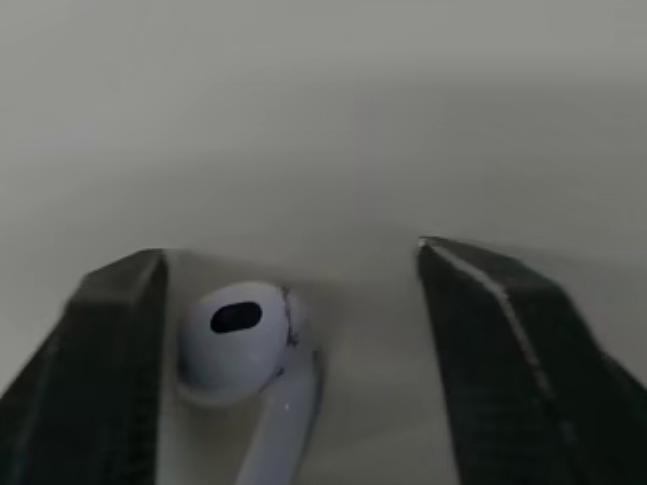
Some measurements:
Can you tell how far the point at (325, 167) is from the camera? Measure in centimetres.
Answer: 10 centimetres
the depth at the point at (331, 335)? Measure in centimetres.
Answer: 10 centimetres
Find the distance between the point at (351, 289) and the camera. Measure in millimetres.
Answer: 102 millimetres
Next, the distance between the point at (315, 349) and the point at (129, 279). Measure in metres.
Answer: 0.03 metres
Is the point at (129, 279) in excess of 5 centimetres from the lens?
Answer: yes
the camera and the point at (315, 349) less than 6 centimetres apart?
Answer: no
